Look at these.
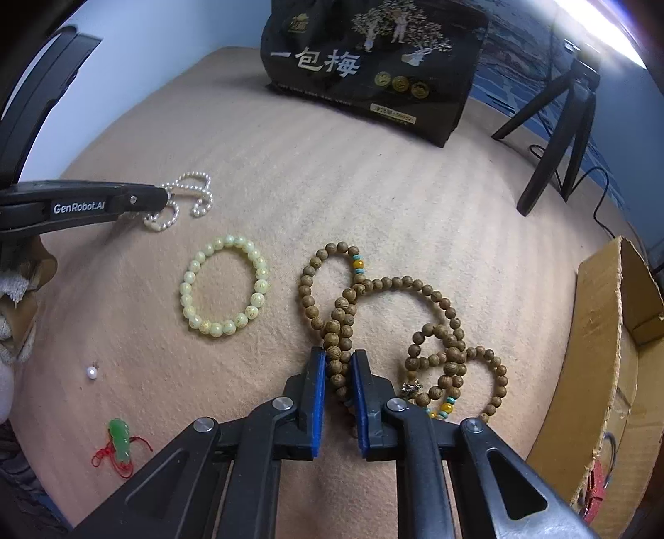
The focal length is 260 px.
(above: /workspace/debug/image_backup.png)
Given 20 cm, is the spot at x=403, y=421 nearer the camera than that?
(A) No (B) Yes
(B)
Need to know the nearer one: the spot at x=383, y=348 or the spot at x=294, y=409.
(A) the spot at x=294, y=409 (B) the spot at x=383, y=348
(A)
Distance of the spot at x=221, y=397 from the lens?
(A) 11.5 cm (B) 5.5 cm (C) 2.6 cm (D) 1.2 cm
(A)
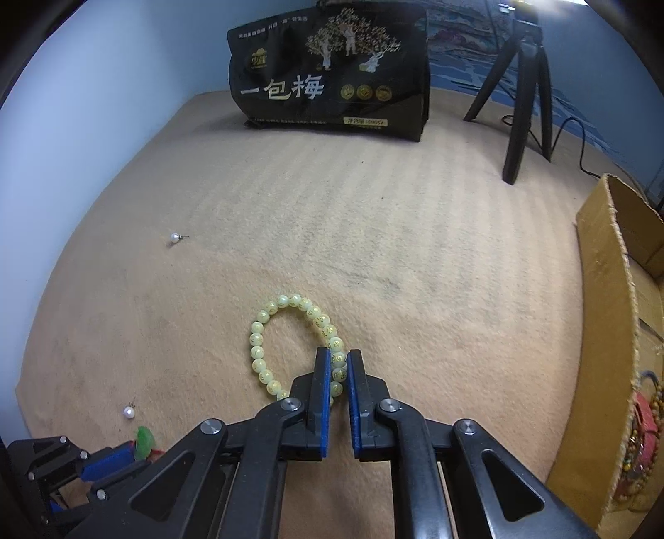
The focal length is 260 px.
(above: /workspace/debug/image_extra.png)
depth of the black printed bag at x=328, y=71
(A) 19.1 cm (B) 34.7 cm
(A)
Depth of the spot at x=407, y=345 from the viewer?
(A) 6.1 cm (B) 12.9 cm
(B)
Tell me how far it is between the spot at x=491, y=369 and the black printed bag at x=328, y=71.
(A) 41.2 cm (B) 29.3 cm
(B)
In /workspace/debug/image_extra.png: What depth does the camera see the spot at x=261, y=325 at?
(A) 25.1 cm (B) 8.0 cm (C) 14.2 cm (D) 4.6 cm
(C)
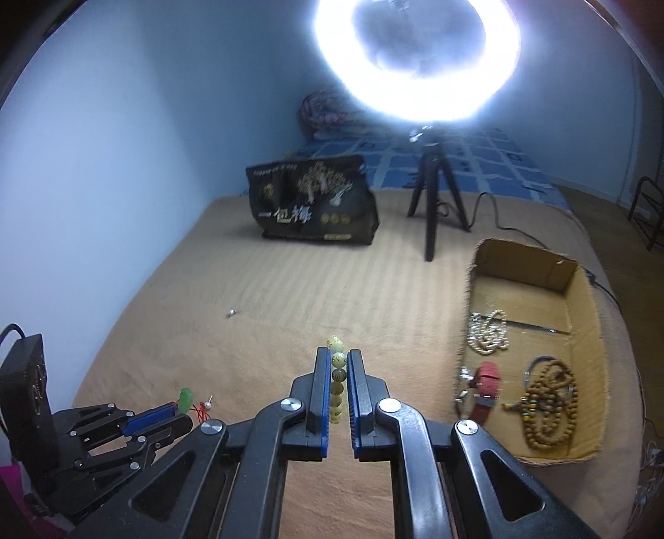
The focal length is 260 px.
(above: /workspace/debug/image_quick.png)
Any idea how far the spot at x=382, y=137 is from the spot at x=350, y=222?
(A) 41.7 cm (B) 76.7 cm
(B)
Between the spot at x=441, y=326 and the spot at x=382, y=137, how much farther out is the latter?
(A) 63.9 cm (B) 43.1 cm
(A)
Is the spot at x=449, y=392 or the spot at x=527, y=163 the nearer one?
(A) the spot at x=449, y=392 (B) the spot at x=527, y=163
(A)
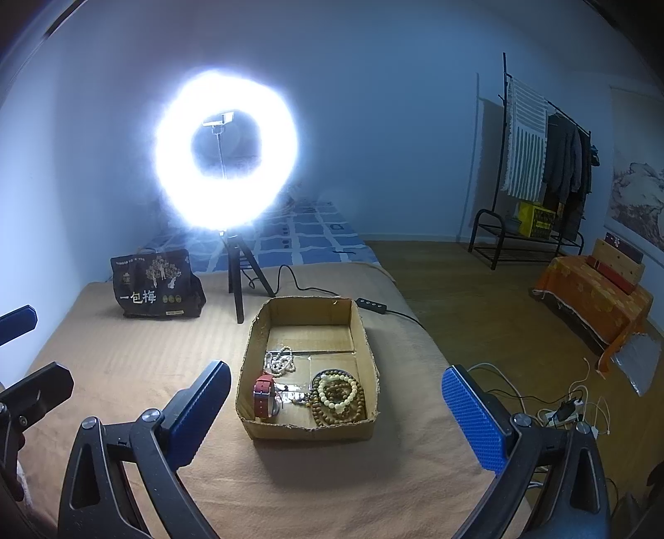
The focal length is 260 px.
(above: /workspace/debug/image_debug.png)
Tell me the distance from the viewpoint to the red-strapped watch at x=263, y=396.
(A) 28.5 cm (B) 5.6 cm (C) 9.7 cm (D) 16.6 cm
(A)
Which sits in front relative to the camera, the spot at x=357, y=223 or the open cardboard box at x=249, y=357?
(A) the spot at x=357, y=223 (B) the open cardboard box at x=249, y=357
(B)
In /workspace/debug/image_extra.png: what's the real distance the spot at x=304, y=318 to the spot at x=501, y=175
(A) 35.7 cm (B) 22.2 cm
(B)
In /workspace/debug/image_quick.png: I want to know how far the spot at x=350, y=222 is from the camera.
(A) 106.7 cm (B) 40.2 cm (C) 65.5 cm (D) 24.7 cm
(B)
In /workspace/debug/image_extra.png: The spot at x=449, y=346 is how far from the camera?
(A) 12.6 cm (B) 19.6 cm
(A)
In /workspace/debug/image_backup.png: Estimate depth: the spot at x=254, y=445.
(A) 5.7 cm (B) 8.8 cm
(A)
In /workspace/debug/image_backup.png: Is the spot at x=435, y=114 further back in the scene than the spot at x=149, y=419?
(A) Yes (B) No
(A)
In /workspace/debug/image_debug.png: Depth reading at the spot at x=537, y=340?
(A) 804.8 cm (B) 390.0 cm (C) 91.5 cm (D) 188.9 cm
(C)
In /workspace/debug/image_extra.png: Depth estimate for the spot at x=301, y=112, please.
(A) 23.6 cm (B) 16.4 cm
(A)
